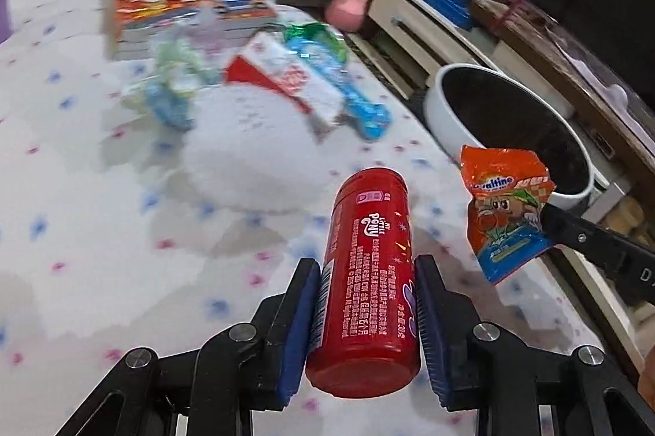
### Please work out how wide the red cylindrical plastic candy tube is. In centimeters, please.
roughly 2.7cm

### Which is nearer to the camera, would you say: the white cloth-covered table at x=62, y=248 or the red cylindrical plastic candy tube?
The red cylindrical plastic candy tube is nearer.

